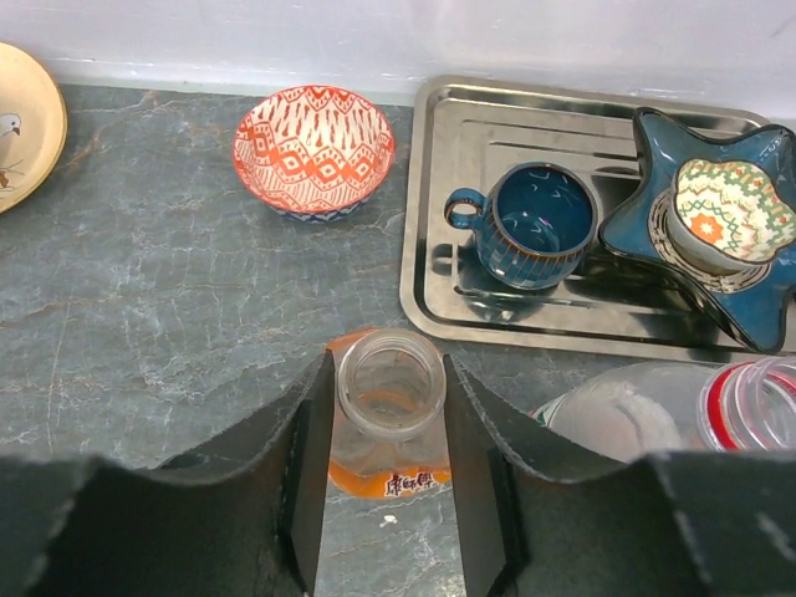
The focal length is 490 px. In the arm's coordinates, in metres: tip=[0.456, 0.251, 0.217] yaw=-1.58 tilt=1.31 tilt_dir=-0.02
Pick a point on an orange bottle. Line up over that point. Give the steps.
Orange bottle: at (388, 453)
Going straight down, the gripper lands at: (387, 381)
Offset right in the image ≈ 0.001 m
Offset up in the image ≈ -0.021 m
Image right, in the arm's axes = (cos(yaw), sin(yaw)) = (cos(-1.58), sin(-1.58)) = (-0.009, -1.000)
Image up, in the arm's axes = (-sin(yaw), cos(yaw)) = (1.000, -0.009)
Move = offset right · image right + offset up · image up = 0.001 · (-0.009, -1.000) + (-0.021) · (1.000, -0.009) = (-0.021, -0.001) m
Target = tip + move = (0.456, 0.251) + (-0.021, -0.001) = (0.435, 0.250) m
Distance to move = √((-0.021)² + (-0.001)²) = 0.021 m
Already lined up (within 0.02 m)? 0.021 ≥ 0.02, so no
